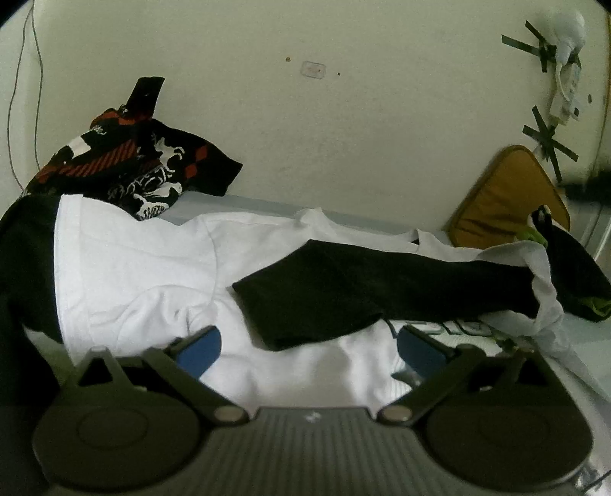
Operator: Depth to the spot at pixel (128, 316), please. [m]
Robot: 0.136 m
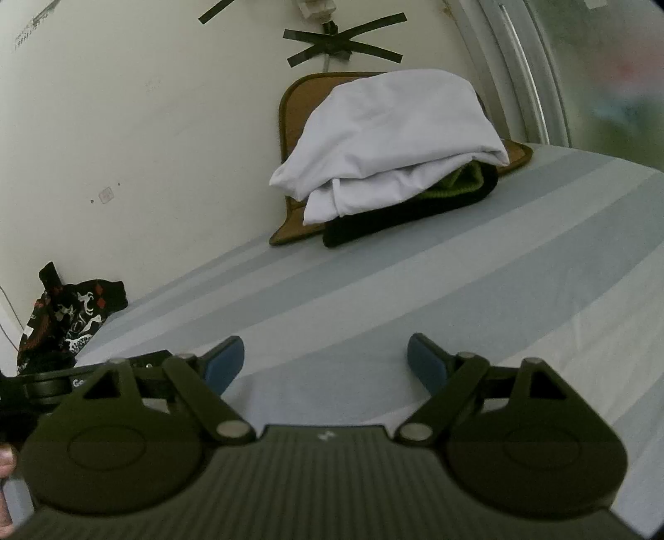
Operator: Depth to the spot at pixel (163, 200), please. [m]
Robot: 0.425 m
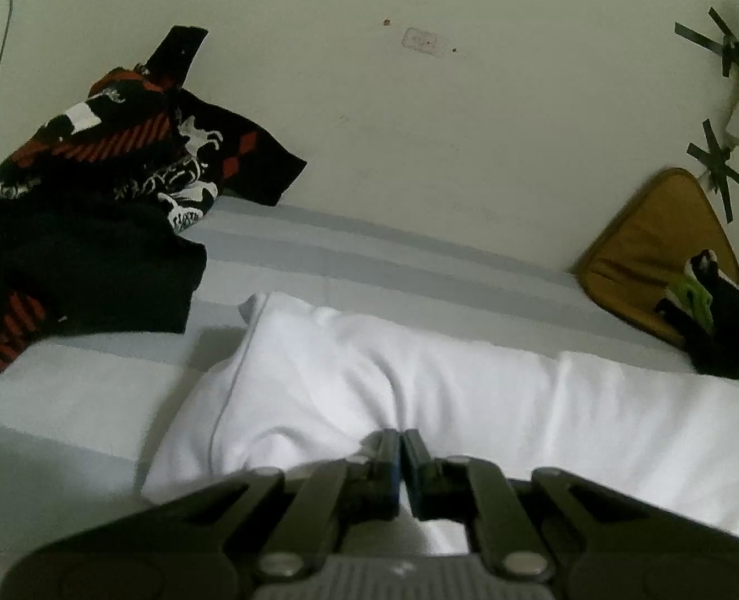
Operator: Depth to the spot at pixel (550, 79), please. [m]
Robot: 0.402 m
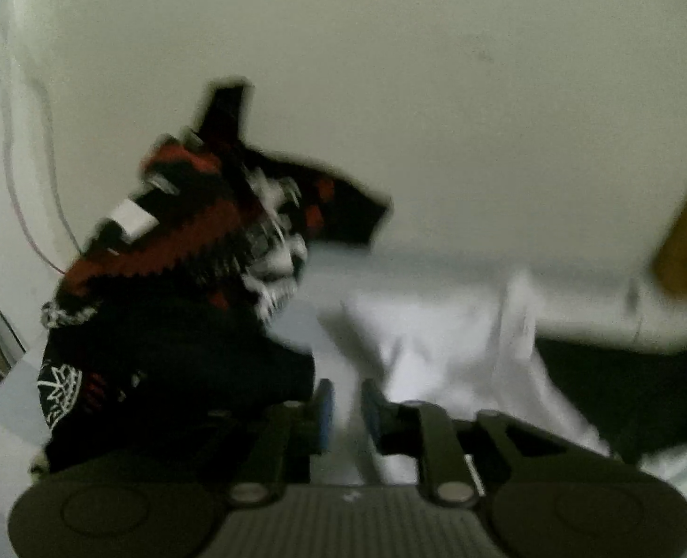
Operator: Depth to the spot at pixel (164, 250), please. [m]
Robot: 0.204 m
